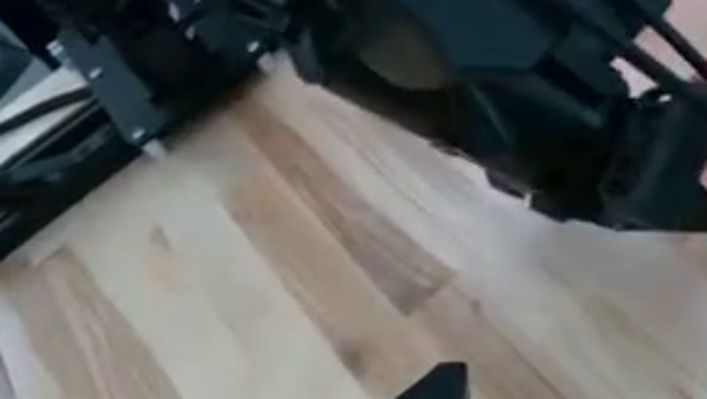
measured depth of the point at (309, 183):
22.4 in
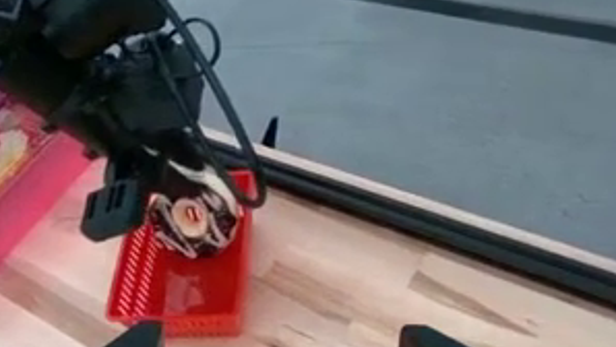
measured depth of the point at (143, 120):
18.8 in
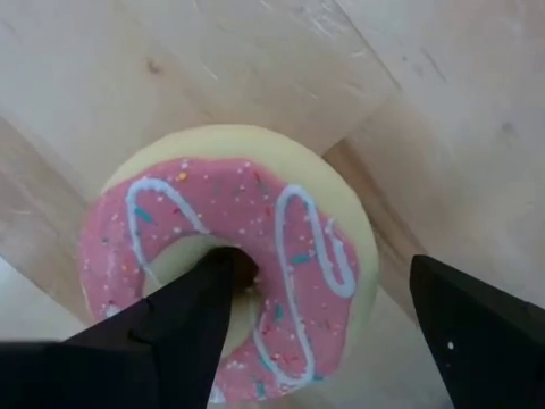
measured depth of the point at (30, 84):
4.3 in
